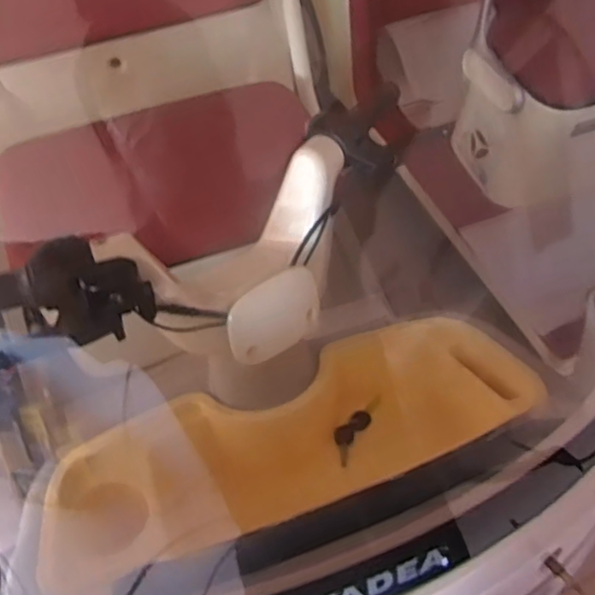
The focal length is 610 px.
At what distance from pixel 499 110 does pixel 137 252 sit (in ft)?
3.901

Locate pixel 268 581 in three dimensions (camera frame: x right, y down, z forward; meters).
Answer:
(-0.032, 0.307, 0.649)

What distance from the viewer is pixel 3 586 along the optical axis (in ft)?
1.953

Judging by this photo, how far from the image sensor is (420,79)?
1.938 m

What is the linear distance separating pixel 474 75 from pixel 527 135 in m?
0.203

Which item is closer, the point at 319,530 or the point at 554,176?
the point at 319,530

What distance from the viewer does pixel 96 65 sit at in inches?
58.66

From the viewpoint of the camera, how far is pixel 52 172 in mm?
1167

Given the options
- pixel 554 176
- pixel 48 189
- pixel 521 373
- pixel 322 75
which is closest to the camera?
pixel 521 373

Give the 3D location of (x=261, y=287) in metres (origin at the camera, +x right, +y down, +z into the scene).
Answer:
(-0.039, -0.010, 0.651)

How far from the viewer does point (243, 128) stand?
128.2 centimetres

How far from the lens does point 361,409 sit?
0.838m

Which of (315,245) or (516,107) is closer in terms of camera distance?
(315,245)

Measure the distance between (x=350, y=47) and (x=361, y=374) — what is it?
4.359 ft

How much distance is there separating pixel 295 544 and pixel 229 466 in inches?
5.33

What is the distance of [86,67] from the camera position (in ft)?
4.847

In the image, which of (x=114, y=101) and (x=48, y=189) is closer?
(x=48, y=189)

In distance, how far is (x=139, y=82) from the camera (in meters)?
1.568

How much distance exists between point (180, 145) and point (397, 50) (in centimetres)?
169.0

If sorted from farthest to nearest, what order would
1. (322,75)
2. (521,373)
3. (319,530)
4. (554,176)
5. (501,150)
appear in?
1. (322,75)
2. (501,150)
3. (554,176)
4. (521,373)
5. (319,530)

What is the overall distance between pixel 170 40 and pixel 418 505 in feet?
4.396

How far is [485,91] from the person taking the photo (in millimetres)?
1518

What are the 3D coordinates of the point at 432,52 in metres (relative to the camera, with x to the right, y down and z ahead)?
(0.417, -0.760, 1.903)
